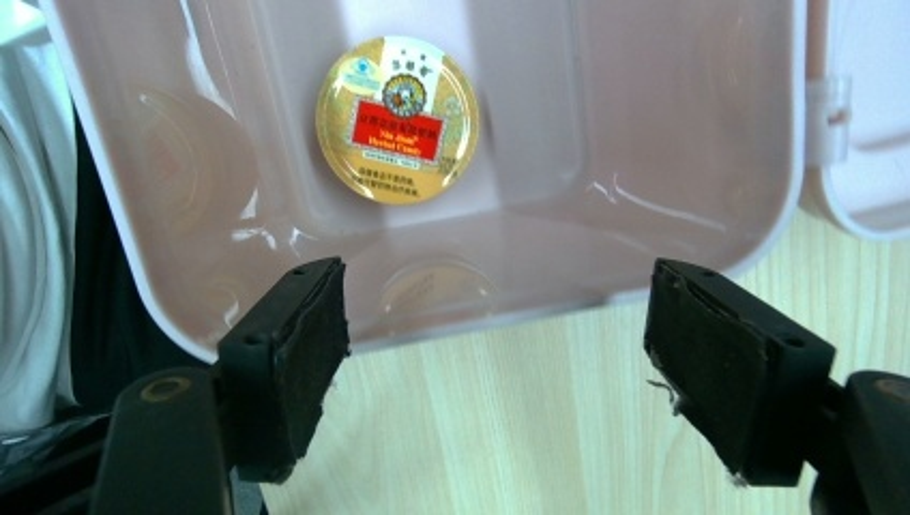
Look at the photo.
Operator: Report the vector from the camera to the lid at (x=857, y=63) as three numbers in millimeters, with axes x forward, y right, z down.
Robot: (140, 122, -59)
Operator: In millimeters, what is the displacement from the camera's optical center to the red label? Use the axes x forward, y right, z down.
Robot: (198, -20, -52)
